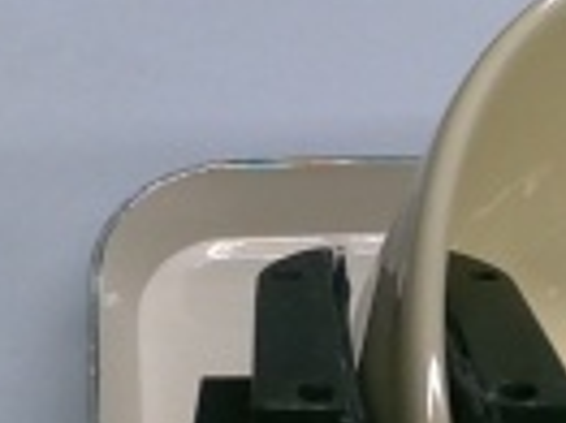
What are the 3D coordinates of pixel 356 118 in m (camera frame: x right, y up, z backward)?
(0.019, 0.024, -0.245)

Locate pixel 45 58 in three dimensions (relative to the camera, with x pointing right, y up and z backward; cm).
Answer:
(-6.2, 4.0, -24.8)

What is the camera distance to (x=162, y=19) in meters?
0.263

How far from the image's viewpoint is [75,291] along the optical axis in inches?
7.95

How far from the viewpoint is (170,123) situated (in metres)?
0.237

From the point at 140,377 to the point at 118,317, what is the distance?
0.043 ft

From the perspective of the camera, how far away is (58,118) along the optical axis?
0.770ft

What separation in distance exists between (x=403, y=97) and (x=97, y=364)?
12.0 cm

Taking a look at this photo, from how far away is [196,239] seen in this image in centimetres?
21.0

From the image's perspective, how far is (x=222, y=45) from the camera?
0.258 m

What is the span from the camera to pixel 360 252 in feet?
0.711

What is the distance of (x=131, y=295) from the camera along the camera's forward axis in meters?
0.199

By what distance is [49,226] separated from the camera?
213mm

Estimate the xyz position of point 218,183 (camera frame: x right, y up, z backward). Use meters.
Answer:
(-0.014, 0.006, -0.204)
